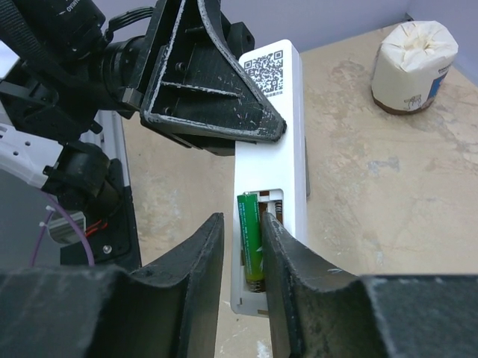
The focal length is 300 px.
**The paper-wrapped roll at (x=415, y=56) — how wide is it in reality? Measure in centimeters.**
11.8 centimeters

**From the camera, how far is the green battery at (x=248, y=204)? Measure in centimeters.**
14.5 centimeters

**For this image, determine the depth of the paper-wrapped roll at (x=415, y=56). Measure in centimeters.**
46.8 centimeters

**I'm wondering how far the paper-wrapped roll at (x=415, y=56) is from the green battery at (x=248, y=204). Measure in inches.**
18.7 inches

